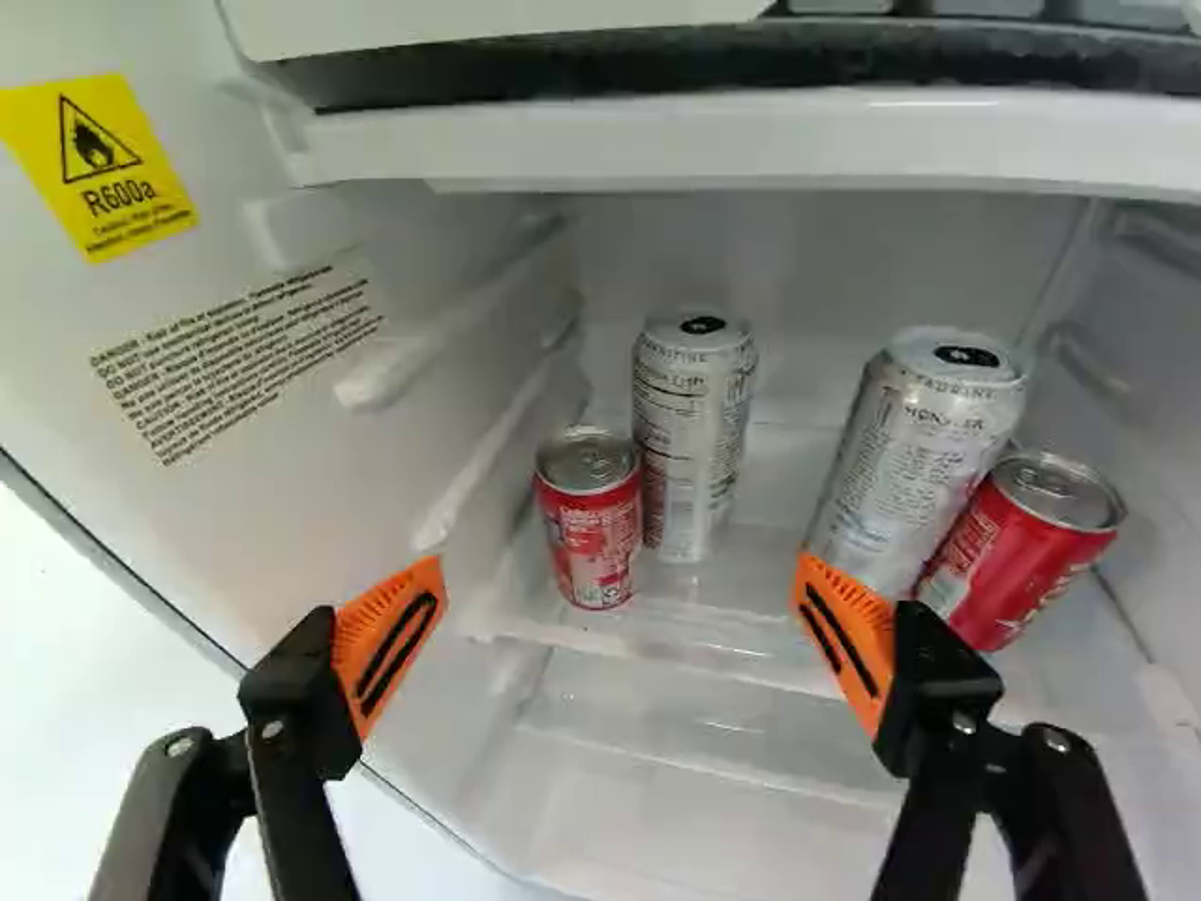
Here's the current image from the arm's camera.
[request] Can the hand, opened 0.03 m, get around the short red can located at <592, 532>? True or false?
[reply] False
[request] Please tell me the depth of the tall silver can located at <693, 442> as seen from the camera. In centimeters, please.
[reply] 23.6 cm
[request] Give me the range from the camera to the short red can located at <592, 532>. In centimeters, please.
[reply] 23.3 cm
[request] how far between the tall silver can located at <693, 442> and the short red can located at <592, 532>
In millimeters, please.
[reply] 71 mm
